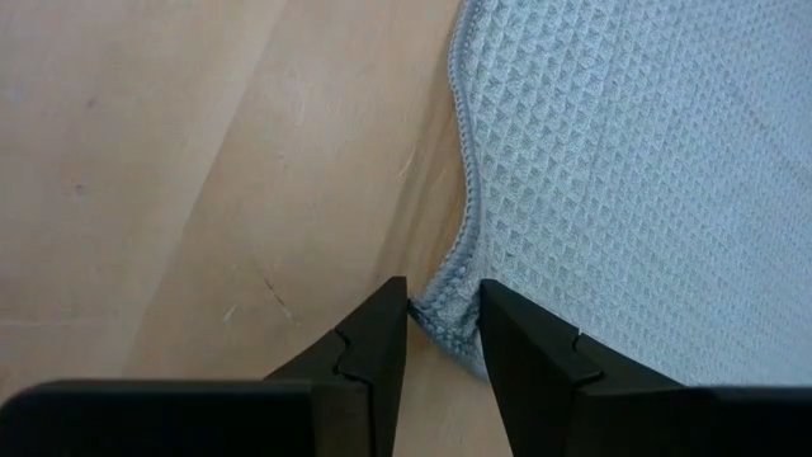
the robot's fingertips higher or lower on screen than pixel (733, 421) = Higher.
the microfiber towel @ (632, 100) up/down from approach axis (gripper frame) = Up 1.9 inches.
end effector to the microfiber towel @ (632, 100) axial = 3.1 inches.
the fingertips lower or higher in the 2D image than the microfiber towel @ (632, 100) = Lower.
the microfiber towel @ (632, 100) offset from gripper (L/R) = Right 3.2 inches.
